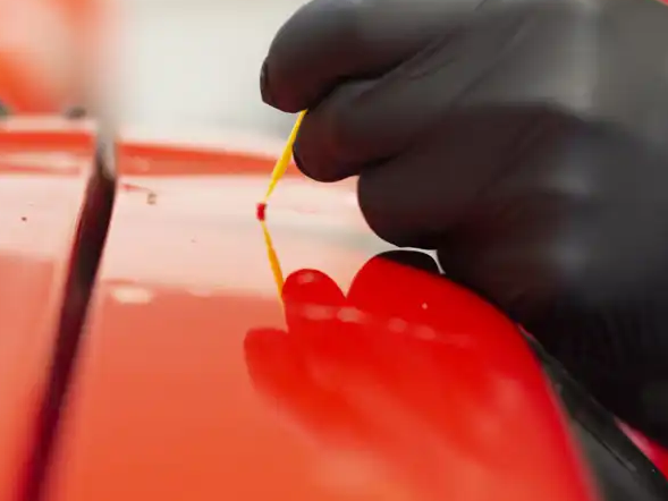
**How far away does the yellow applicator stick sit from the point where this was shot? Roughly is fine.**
43 centimeters.

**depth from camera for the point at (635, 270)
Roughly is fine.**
37 centimeters.

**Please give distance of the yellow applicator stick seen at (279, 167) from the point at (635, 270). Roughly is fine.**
11 centimeters.

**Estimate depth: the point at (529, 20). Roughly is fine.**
37 centimeters.

